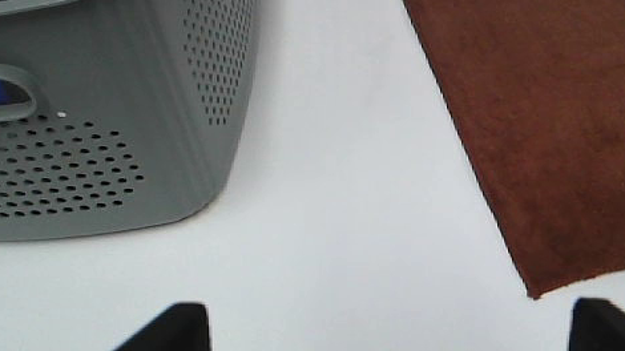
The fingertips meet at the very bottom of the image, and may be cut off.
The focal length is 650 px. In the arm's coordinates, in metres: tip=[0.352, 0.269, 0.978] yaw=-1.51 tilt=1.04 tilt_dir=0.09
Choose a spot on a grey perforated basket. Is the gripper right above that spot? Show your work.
Grey perforated basket: at (125, 109)
Where the gripper would land: below the image
Offset right in the image ~ -0.148 m
Offset up in the image ~ 0.206 m
Image right, in the arm's axes = (cos(yaw), sin(yaw)) = (cos(-1.51), sin(-1.51)) = (0.061, -0.998)
Image up, in the arm's axes = (-sin(yaw), cos(yaw)) = (0.998, 0.061)
Move = offset right * image right + offset up * image up = -0.148 * (0.061, -0.998) + 0.206 * (0.998, 0.061) = (0.197, 0.160) m
New position = tip + move = (0.352, 0.269) + (0.197, 0.160) = (0.549, 0.429) m
Length of the move = sqrt(0.197**2 + 0.160**2) = 0.254 m
Lined up (within 0.02 m)? 0.254 >= 0.02, so no
